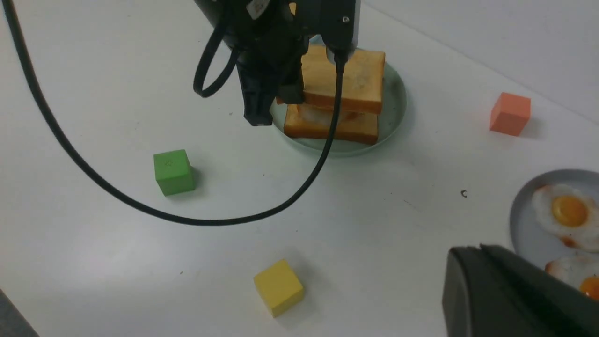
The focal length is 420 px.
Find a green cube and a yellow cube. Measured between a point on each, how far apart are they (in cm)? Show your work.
Green cube: pixel (173, 172), depth ≈ 46.1 cm
Yellow cube: pixel (279, 288), depth ≈ 39.6 cm
Offset across the image ≈ 16.1 cm
Depth offset = 46.1 - 39.6 = 6.5 cm
Distance = sqrt(offset across the image^2 + depth offset^2) = sqrt(16.1^2 + 6.5^2) = 17.4 cm
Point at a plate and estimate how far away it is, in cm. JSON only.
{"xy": [539, 247], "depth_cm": 45.6}
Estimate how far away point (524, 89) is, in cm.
58.6
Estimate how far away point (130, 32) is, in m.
0.626
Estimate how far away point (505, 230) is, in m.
0.471
